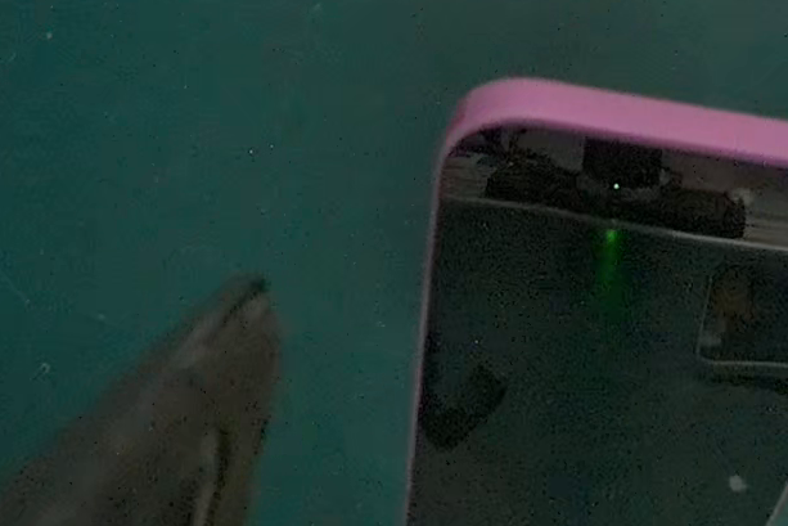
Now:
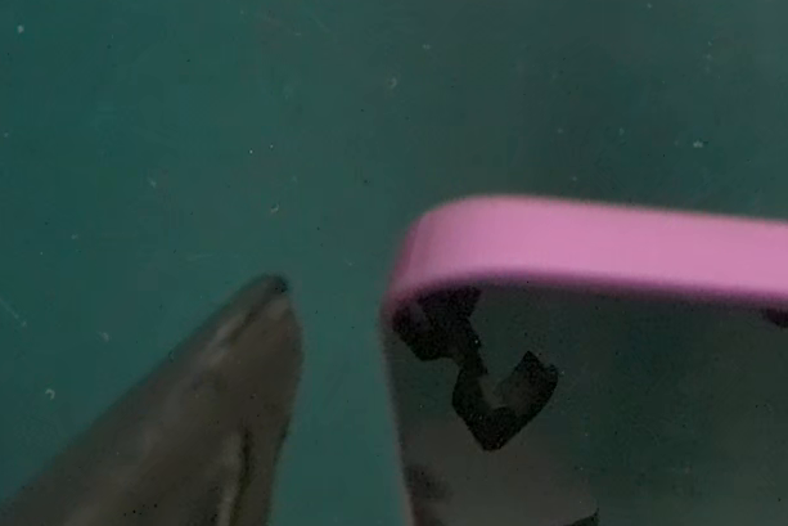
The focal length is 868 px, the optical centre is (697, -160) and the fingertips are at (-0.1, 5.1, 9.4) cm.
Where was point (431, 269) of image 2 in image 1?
[475, 120]
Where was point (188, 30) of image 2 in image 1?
[199, 45]
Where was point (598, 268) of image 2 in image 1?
[596, 118]
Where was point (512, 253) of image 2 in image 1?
[536, 109]
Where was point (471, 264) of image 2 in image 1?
[505, 114]
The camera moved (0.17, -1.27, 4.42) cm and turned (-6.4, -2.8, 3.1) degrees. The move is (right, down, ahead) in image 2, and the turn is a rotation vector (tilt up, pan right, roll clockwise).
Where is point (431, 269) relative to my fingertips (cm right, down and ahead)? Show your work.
Match in image 1: (475, 120)
Lens distortion: small
Without the rotation = (475, 120) rotated by (6.4, 2.8, -3.1) degrees = (538, 24)
Disparity in y = 24 - 269 = -245 px
Pixels from centre = 24 - (-160) = 184 px
Depth = (focal length * move down - pixels from centre * move ahead) / disparity = (868 * (-1.27) - 184 * 4.42) / (-245) = (-1102.36 - 813.28) / (-245) = -1915.64 / (-245) = 7.8 cm
Right of the camera ≈ -2.4 cm
Down from the camera ≈ 3.6 cm
Offset = (right, down, depth) - fingertips = (-2.4, 3.6, 7.8) - (-0.1, 5.1, 9.4) = (-2.3, -1.5, -1.6) cm
Would the fingertips close on that exact spot? no
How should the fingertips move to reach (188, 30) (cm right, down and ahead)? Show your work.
Match in image 1: (199, 45)
Lens distortion: small
Without the rotation = (199, 45) rotated by (6.4, 2.8, -3.1) degrees = (272, -35)
Disparity in x = 272 - 188 = 84 px
Pixels from centre = 272 - 697 = -425 px
Depth = (focal length * move right - pixels from centre * move ahead) / disparity = (868 * 0.17 - (-425) * 4.42) / 84 = (147.56 - (-1878.5)) / 84 = 2026.06 / 84 = 24.1 cm
Right of the camera ≈ -14.1 cm
Down from the camera ≈ 5.0 cm
Offset = (right, down, depth) - fingertips = (-14.1, 5.0, 24.1) - (-0.1, 5.1, 9.4) = (-14.0, -0.1, 14.7) cm
Would the fingertips close on that exact spot? no
